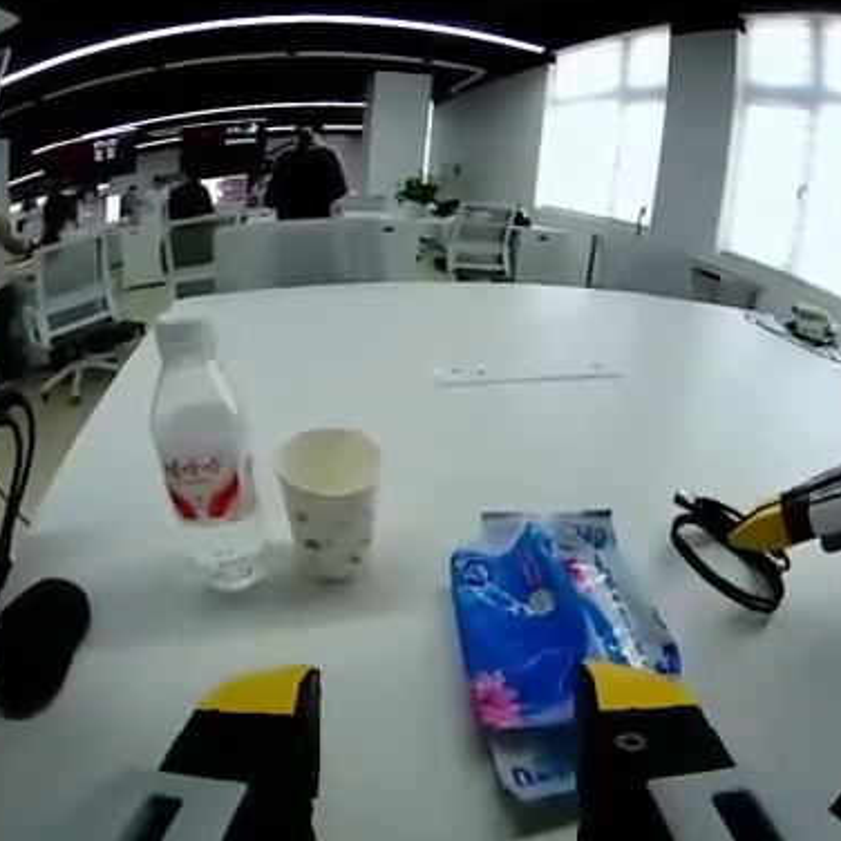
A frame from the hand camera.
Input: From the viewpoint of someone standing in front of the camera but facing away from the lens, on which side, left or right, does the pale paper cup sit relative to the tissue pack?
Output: left
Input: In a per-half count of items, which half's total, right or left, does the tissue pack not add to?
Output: left
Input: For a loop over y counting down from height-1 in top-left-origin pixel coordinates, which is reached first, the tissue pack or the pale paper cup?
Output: the tissue pack
